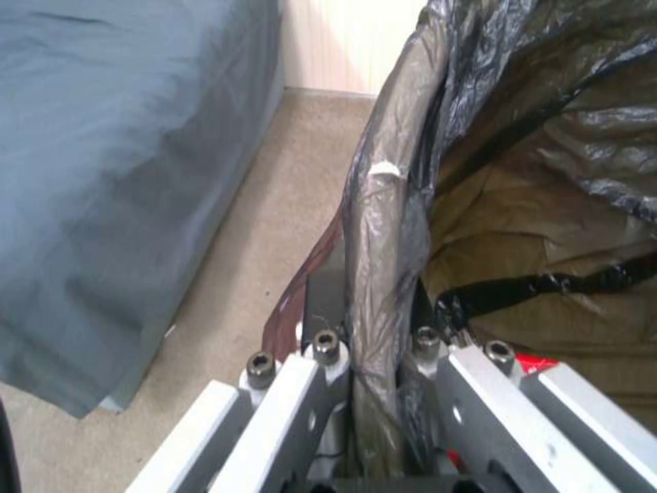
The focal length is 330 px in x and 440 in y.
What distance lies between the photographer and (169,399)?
535 mm

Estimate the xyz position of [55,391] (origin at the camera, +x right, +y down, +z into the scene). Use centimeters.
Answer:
(-28.2, 10.8, 34.6)

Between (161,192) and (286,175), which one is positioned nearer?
(161,192)

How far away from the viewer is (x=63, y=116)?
370mm

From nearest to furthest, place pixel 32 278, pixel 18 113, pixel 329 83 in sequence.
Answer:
pixel 32 278 → pixel 18 113 → pixel 329 83

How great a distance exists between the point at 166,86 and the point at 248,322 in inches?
11.93

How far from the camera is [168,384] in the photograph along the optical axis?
54.8cm

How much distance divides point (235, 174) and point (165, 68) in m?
0.185

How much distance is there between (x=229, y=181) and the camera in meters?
0.579

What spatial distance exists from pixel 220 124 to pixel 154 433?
0.369 metres

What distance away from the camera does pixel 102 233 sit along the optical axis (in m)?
0.338

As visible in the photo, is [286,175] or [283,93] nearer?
[286,175]

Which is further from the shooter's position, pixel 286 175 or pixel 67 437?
pixel 286 175

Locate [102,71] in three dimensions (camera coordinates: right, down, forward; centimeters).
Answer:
(-28.8, -17.4, 42.7)

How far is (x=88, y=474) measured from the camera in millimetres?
488

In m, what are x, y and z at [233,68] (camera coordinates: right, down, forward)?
(-0.155, -0.226, 0.549)

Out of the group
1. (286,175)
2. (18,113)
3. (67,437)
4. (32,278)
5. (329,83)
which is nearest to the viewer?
(32,278)

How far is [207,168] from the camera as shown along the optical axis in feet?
1.640

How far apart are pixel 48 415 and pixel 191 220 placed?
350 millimetres

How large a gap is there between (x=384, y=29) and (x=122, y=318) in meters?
0.737

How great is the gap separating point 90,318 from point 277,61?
592mm

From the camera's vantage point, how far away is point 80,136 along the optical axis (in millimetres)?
354

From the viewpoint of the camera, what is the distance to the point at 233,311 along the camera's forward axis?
0.597m
